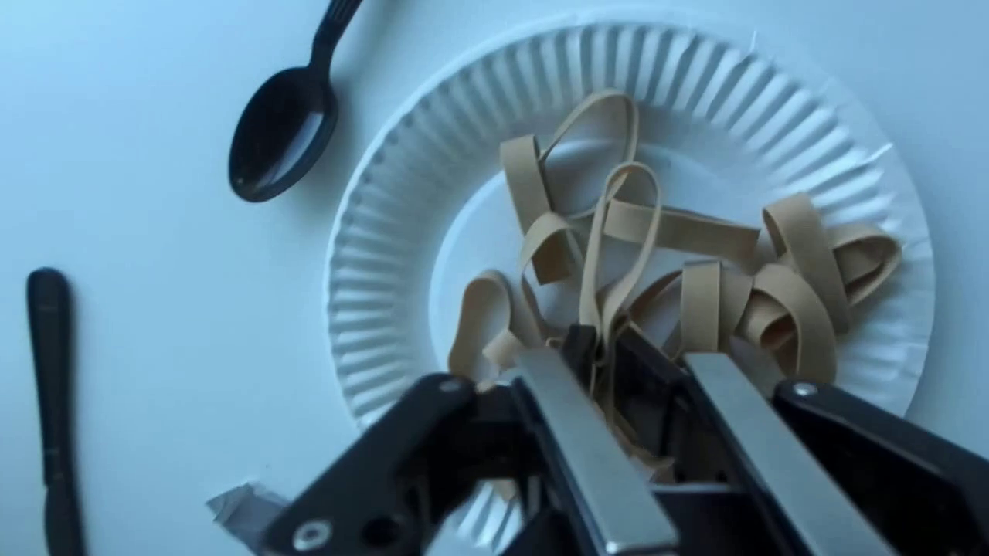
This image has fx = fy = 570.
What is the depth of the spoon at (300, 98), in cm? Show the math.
Physical span ≈ 3.2 cm
Edges: (266, 81), (337, 117)
Span in the image = √((337 - 266)² + (117 - 81)²) = 80 px
Distance from the camera = focal length × physical span / span in the image = 570 × 3.2 / 80 = 22.8 cm
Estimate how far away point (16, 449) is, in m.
0.29
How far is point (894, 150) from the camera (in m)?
0.19
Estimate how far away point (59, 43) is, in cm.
24.6
